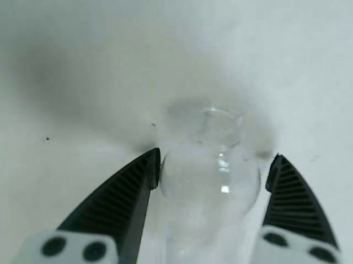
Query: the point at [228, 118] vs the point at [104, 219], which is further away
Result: The point at [228, 118]
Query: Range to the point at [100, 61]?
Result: About 0.117 m
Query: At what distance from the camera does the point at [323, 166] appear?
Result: About 0.138 m
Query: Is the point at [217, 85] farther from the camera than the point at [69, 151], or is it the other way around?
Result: The point at [69, 151]
